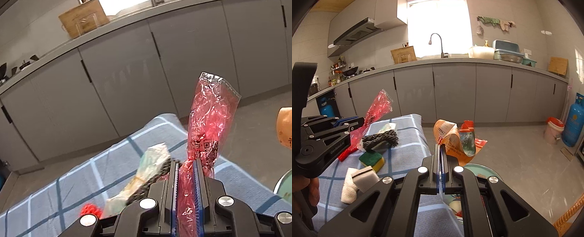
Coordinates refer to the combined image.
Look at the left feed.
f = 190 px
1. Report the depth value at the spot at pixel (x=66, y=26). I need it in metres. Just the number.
1.34
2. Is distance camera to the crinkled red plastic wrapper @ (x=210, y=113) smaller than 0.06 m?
No
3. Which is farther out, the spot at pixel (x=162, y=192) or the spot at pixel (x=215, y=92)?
spot at pixel (x=215, y=92)
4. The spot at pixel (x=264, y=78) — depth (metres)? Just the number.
1.07
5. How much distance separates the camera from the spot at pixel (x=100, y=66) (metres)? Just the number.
1.08
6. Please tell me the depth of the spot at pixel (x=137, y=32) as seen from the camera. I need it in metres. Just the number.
0.98
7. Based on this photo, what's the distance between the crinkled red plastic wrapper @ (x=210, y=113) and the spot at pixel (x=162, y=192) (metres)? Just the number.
0.07
